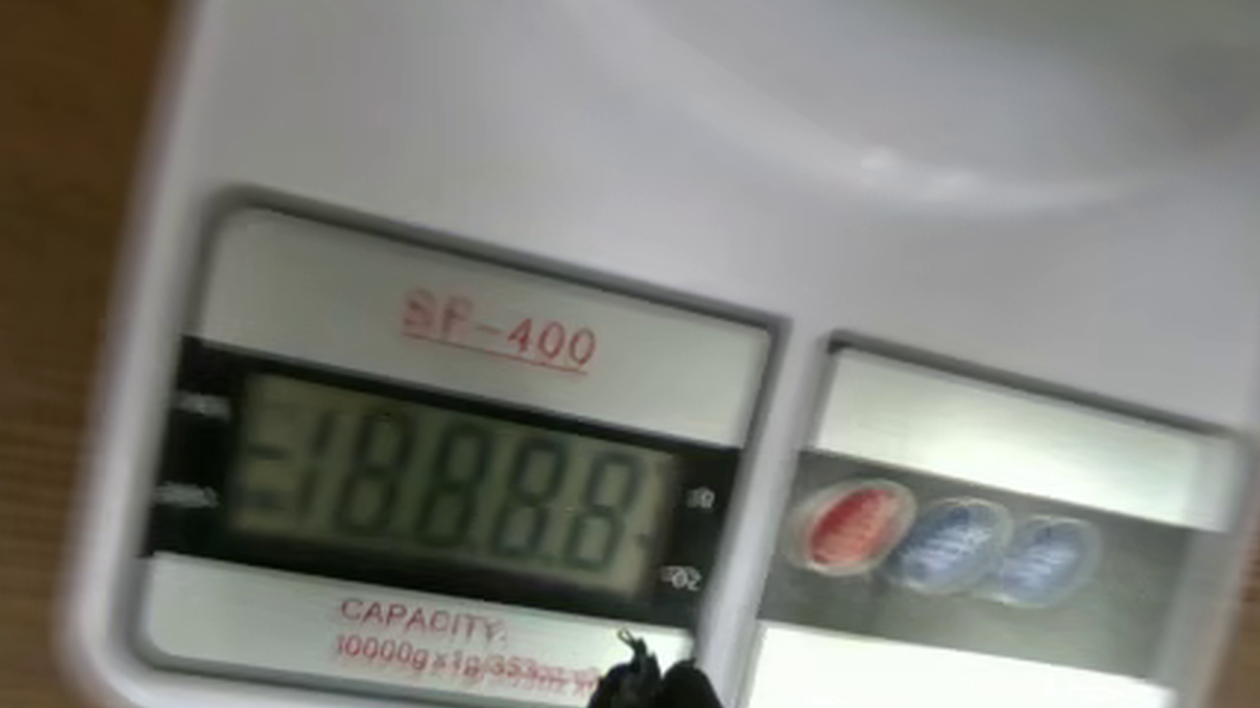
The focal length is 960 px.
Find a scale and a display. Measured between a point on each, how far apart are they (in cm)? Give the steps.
Scale: at (624, 346), depth ≈ 11.7 cm
Display: at (373, 476), depth ≈ 11.2 cm
Gap across the image ≈ 3.3 cm
Depth gap = 11.7 - 11.2 = 0.5 cm
Straight-line distance = √(gap across the image² + depth gap²) = √(3.3² + 0.5²) = 3.3 cm
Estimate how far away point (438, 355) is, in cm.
11.2
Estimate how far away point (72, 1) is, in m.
0.119
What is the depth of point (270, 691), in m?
0.112
